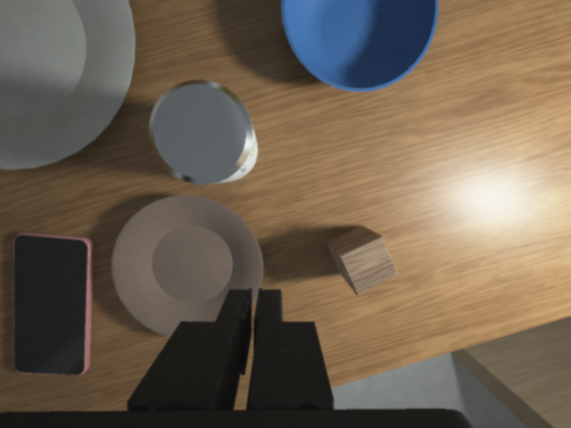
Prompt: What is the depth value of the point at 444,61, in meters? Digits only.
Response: 0.307

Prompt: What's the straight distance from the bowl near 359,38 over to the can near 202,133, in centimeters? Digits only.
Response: 21.2

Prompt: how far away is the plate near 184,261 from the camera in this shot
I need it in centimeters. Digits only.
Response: 31.1

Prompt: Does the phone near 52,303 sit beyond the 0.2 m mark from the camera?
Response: Yep

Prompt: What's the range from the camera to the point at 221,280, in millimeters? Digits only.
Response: 317

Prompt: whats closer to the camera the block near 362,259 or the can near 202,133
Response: can

